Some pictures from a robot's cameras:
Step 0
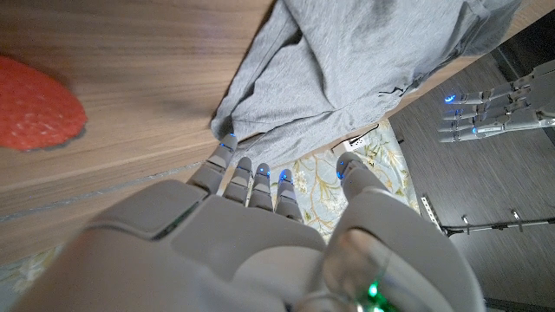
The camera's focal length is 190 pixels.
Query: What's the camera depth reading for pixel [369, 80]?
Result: 33.3 centimetres
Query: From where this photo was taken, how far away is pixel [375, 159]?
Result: 97.4 centimetres
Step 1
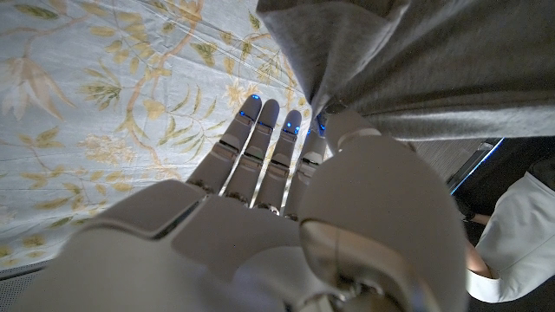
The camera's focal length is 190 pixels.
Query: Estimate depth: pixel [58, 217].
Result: 44.0 centimetres
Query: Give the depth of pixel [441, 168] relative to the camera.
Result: 149.8 centimetres
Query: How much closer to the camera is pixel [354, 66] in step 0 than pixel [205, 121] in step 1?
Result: 24.2 centimetres
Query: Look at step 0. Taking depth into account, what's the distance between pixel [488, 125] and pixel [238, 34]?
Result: 41.0 centimetres
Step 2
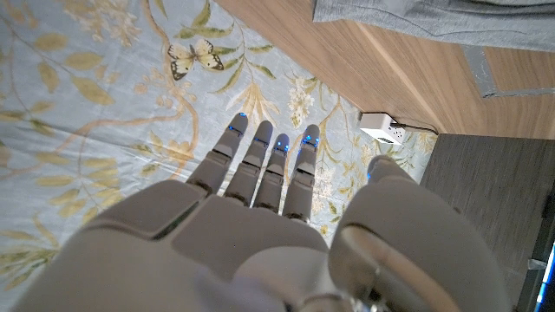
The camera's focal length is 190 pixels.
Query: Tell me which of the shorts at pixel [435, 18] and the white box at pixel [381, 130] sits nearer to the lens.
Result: the shorts
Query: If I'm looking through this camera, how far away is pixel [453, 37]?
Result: 22.3 centimetres
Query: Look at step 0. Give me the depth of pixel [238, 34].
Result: 14.9 centimetres
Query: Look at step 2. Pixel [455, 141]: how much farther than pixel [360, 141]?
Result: 80.8 centimetres
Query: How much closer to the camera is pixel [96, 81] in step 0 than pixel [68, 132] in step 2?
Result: 11.4 centimetres
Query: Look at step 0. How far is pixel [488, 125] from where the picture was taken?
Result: 31.6 centimetres
